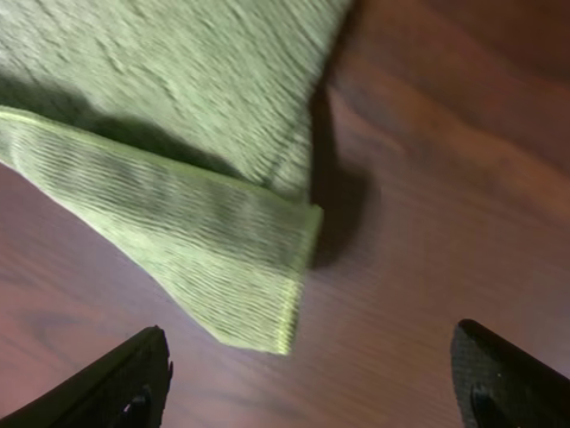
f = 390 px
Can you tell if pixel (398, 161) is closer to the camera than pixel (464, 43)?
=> nope
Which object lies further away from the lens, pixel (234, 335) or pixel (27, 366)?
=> pixel (27, 366)
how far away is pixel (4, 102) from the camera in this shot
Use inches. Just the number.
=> 7.7
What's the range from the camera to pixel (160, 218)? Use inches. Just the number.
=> 6.4
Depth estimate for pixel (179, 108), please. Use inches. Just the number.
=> 6.6
